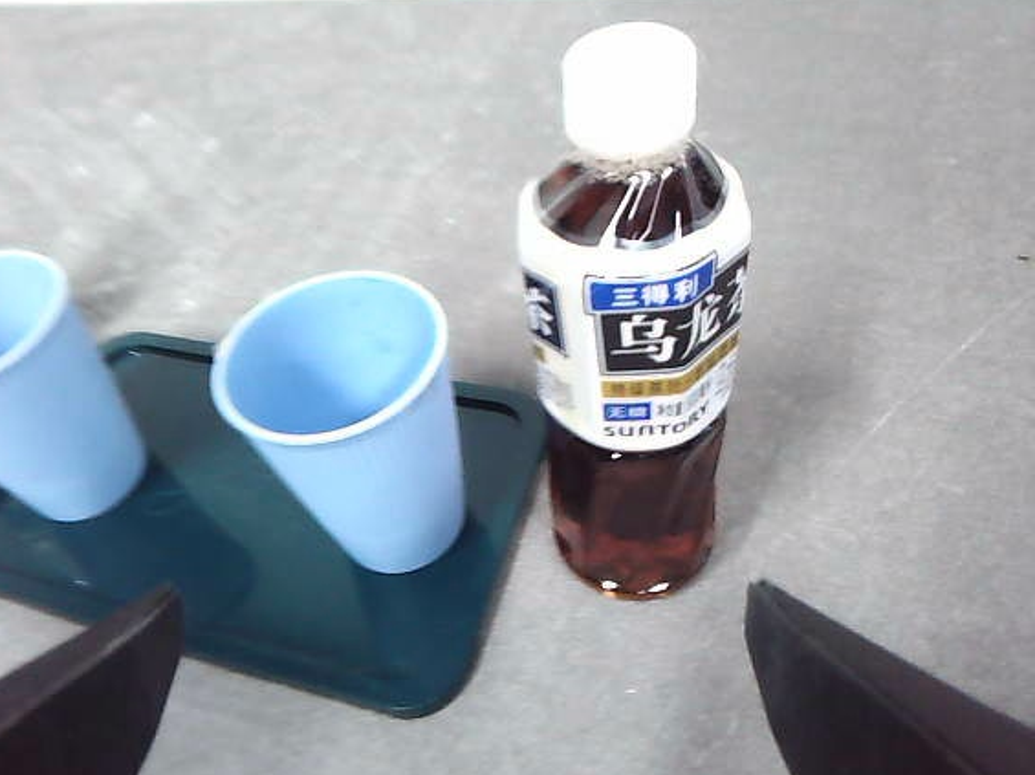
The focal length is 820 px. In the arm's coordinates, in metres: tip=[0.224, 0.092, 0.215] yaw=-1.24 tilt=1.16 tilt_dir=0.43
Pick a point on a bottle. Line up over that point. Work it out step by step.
Bottle: pixel (634, 233)
Where the gripper would land: below the image
Offset right in the image ≈ 0.039 m
Offset up in the image ≈ 0.105 m
Image right, in the arm's axes = (cos(yaw), sin(yaw)) = (cos(-1.24), sin(-1.24)) = (0.325, -0.946)
Image up, in the arm's axes = (-sin(yaw), cos(yaw)) = (0.946, 0.325)
Move = offset right * image right + offset up * image up = 0.039 * (0.325, -0.946) + 0.105 * (0.946, 0.325) = (0.112, -0.003) m
New position = tip + move = (0.224, 0.092) + (0.112, -0.003) = (0.336, 0.089) m
Length of the move = sqrt(0.112^2 + (-0.003)^2) = 0.112 m
Already lined up (within 0.02 m)? 0.112 >= 0.02, so no
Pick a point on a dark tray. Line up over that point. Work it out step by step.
Dark tray: pixel (279, 607)
Where the gripper would land: below the image
Offset right in the image ≈ -0.117 m
Offset up in the image ≈ 0.118 m
Image right, in the arm's axes = (cos(yaw), sin(yaw)) = (cos(-1.24), sin(-1.24)) = (0.325, -0.946)
Image up, in the arm's axes = (-sin(yaw), cos(yaw)) = (0.946, 0.325)
Move = offset right * image right + offset up * image up = -0.117 * (0.325, -0.946) + 0.118 * (0.946, 0.325) = (0.074, 0.149) m
New position = tip + move = (0.224, 0.092) + (0.074, 0.149) = (0.298, 0.241) m
Length of the move = sqrt(0.074^2 + 0.149^2) = 0.166 m
Already lined up (within 0.02 m)? 0.166 >= 0.02, so no
